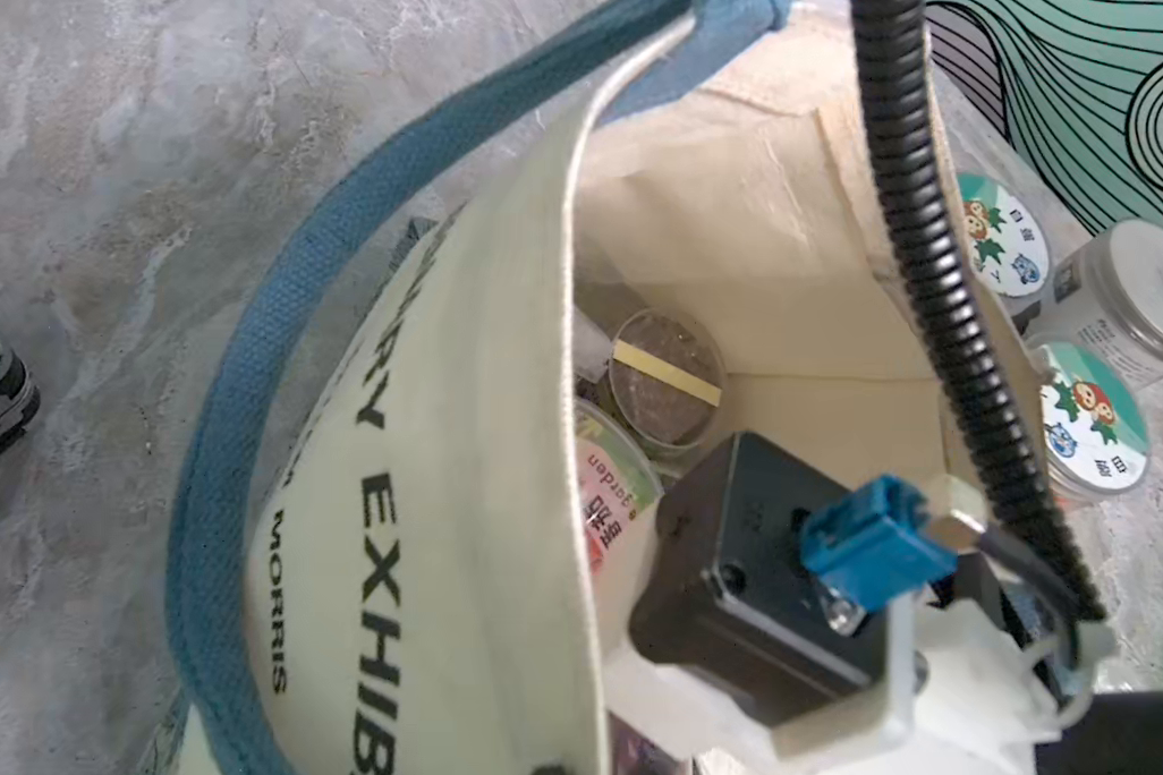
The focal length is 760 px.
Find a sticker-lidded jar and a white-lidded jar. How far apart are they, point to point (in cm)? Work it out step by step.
Sticker-lidded jar: at (1094, 417), depth ≈ 39.2 cm
White-lidded jar: at (1132, 304), depth ≈ 42.0 cm
Offset across the image ≈ 7.0 cm
Depth offset = 42.0 − 39.2 = 2.8 cm
Distance = √(offset across the image² + depth offset²) = √(7.0² + 2.8²) = 7.5 cm
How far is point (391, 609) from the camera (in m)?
0.122
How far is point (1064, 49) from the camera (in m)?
0.631
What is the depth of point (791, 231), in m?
0.238
